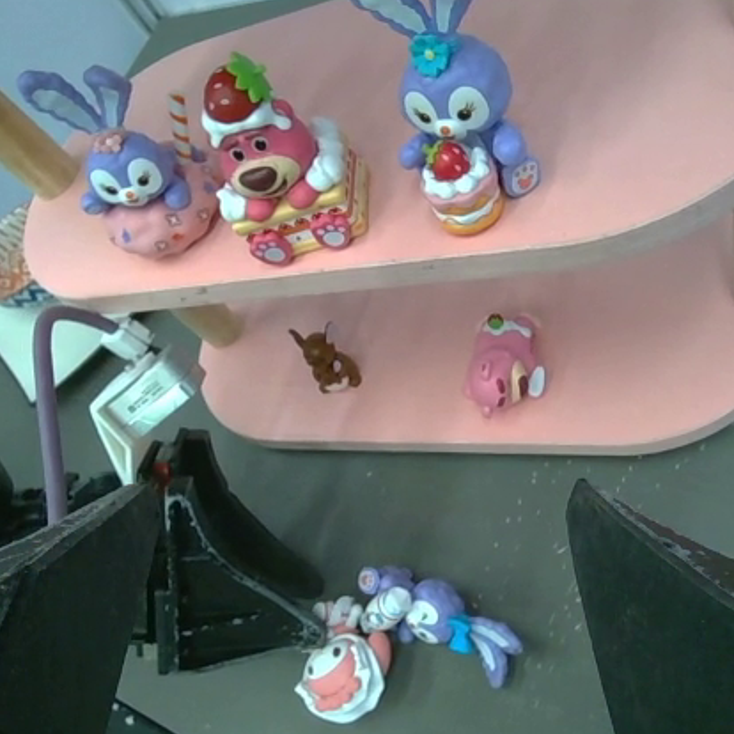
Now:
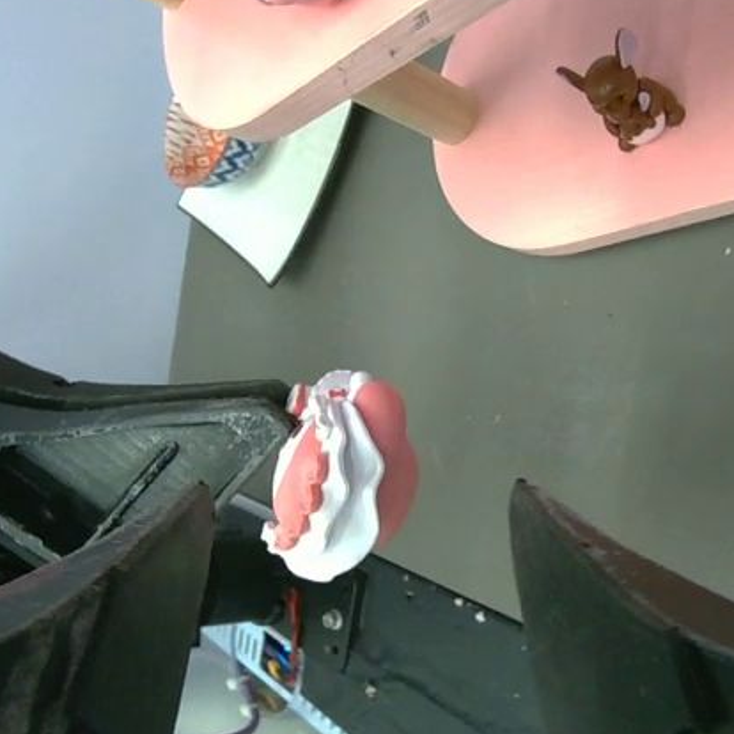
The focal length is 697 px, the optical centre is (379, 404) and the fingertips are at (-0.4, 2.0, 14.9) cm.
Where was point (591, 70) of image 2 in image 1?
[309, 337]
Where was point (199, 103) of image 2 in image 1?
[43, 268]
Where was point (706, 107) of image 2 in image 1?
[373, 382]
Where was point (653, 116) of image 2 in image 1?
[341, 376]
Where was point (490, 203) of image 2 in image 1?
[230, 398]
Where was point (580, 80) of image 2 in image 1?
[302, 341]
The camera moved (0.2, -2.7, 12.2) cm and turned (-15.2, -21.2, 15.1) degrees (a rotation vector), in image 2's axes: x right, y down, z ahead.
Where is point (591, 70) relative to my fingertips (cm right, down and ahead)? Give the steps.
In image 1: (309, 337)
Lens distortion: too large to triangulate
Estimated depth ~ 27.1 cm
Right of the camera ~ 8.3 cm
Down from the camera ~ -13.2 cm
From the fingertips = (right, down, depth) - fingertips = (8.3, -13.2, 27.1) - (-0.4, 2.0, 14.9) = (8.7, -15.2, 12.2) cm
Is that point where the fingertips would close? no
